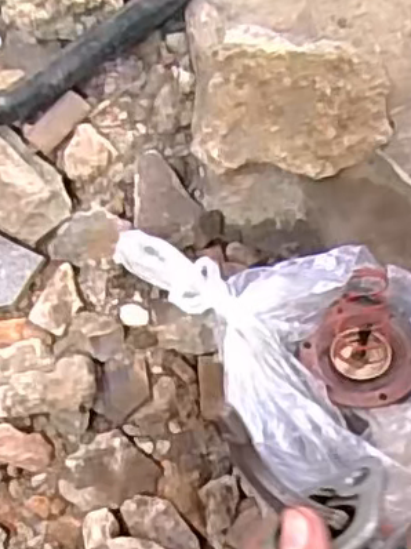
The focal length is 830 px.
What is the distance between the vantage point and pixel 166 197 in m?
0.590

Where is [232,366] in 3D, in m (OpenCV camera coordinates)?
(0.017, 0.059, 0.530)

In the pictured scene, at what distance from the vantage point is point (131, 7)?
610 mm

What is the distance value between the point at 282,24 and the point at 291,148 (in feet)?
0.358

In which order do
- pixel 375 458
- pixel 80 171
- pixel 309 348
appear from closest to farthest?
1. pixel 375 458
2. pixel 309 348
3. pixel 80 171

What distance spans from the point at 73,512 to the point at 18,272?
0.174 m

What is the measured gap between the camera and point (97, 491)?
1.808ft

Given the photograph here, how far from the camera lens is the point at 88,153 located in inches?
23.72

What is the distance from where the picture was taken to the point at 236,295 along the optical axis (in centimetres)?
53.7

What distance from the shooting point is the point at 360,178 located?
56.9 centimetres

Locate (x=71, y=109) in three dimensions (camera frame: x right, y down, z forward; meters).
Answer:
(-0.097, -0.117, 0.612)

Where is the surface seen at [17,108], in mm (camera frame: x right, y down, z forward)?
(-132, -115, 597)

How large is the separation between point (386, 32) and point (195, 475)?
1.080 feet

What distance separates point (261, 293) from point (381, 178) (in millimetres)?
118

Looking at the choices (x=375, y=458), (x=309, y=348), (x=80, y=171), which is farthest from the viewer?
(x=80, y=171)

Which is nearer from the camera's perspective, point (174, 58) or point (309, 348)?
point (309, 348)

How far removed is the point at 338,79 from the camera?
54.7 centimetres

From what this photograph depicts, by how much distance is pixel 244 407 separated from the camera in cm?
52.4

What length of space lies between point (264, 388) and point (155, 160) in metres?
0.181

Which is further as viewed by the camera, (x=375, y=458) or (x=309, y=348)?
(x=309, y=348)

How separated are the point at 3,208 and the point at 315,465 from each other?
281 millimetres

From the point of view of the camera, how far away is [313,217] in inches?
22.56

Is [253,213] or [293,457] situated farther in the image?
[253,213]
